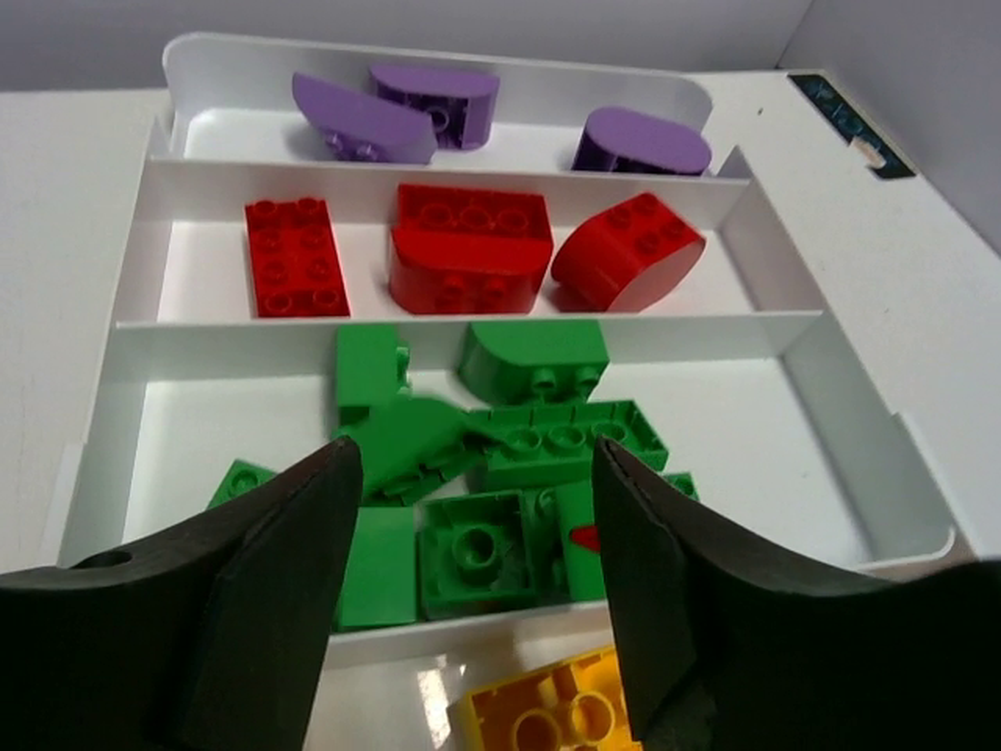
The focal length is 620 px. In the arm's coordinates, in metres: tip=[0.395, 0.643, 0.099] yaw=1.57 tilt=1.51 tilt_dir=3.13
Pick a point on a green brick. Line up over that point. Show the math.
Green brick: pixel (380, 574)
Where the gripper would land: (450, 523)
Gap right in the picture: about -0.019 m
Gap up in the picture: about -0.020 m
Picture right, in the arm's axes = (cos(yaw), sin(yaw)) = (cos(1.57), sin(1.57)) = (0.001, 1.000)
Picture up, in the arm's axes = (-sin(yaw), cos(yaw)) = (-1.000, 0.001)
Move = gap right * picture right + gap up * picture up = -0.019 * (0.001, 1.000) + (-0.020) * (-1.000, 0.001) = (0.020, -0.019) m
Goal = tip + move = (0.395, 0.643) + (0.020, -0.019) = (0.415, 0.624) m
Length of the move = sqrt(0.020^2 + (-0.019)^2) = 0.028 m
Lined up before moving (within 0.02 m)? 0.028 >= 0.02, so no
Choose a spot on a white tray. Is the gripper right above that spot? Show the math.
White tray: pixel (230, 82)
Where the gripper would land: (450, 523)
Gap right in the picture: about -0.117 m
Gap up in the picture: about 0.210 m
Picture right, in the arm's axes = (cos(yaw), sin(yaw)) = (cos(1.57), sin(1.57)) = (0.001, 1.000)
Picture up, in the arm's axes = (-sin(yaw), cos(yaw)) = (-1.000, 0.001)
Move = gap right * picture right + gap up * picture up = -0.117 * (0.001, 1.000) + 0.210 * (-1.000, 0.001) = (-0.210, -0.117) m
Goal = tip + move = (0.395, 0.643) + (-0.210, -0.117) = (0.185, 0.526) m
Length of the move = sqrt((-0.210)^2 + (-0.117)^2) = 0.240 m
Lined up (within 0.02 m)? 0.240 >= 0.02, so no
